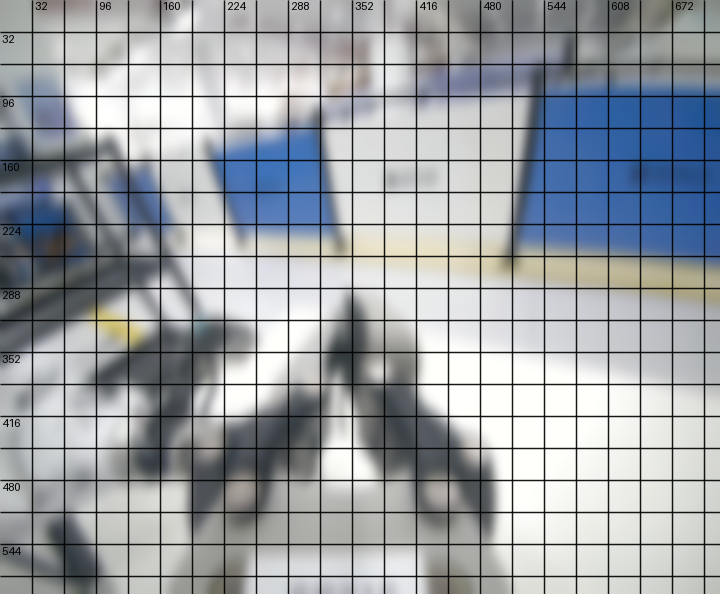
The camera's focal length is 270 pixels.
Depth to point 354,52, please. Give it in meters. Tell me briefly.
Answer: The z-distance from the camera to point 354,52 is 5.11 metres.
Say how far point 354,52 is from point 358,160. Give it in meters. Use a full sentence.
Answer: The direct distance between point 354,52 and point 358,160 works out to 4.71 metres.
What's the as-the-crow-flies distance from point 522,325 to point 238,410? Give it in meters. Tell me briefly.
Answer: The straight-line distance between point 522,325 and point 238,410 is 1.56 metres.
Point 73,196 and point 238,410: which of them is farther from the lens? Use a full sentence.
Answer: Measured from the camera, the farther of point 73,196 and point 238,410 is point 73,196.
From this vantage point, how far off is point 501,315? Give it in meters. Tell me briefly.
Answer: The z-distance from the camera to point 501,315 is 1.61 metres.
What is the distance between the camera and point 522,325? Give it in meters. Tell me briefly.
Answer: The z-distance from the camera to point 522,325 is 1.51 metres.
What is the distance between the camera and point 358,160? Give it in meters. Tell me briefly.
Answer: The scene depth at point 358,160 is 2.23 metres.
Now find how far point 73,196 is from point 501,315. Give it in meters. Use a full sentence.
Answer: A straight line from point 501,315 to point 73,196 would be 3.52 metres long.
